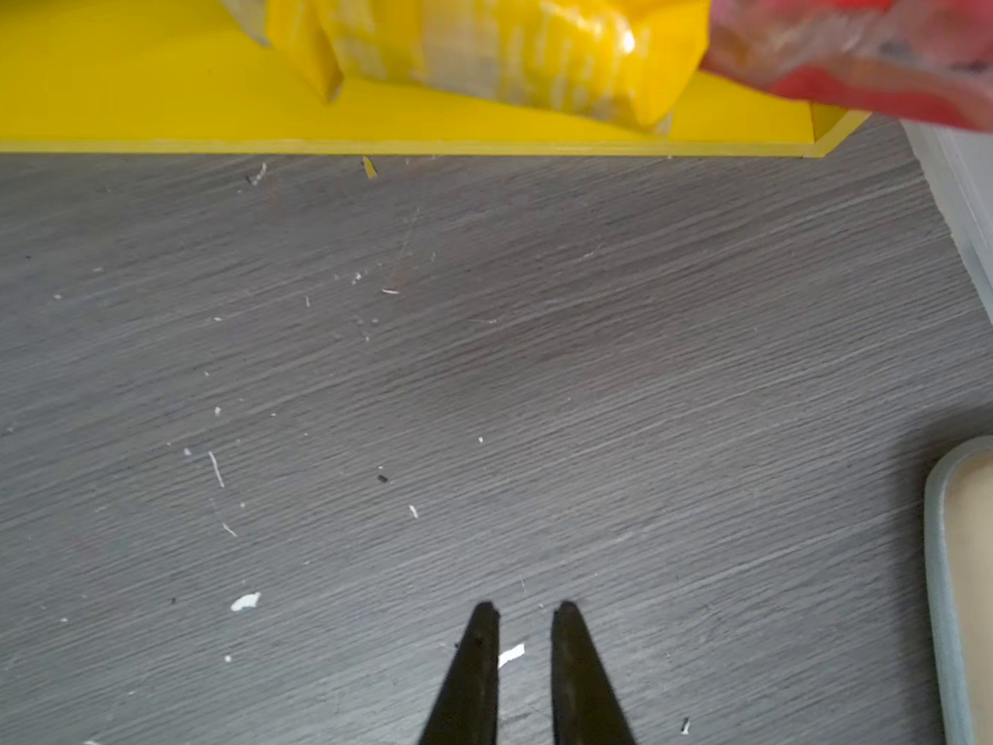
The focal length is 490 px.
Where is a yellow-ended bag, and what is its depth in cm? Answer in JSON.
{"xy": [543, 6], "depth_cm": 6.9}
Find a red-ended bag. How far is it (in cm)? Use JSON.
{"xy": [931, 12], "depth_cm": 7.0}
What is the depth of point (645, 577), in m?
0.222
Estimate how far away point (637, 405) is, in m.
0.234
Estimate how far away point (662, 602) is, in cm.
22.0
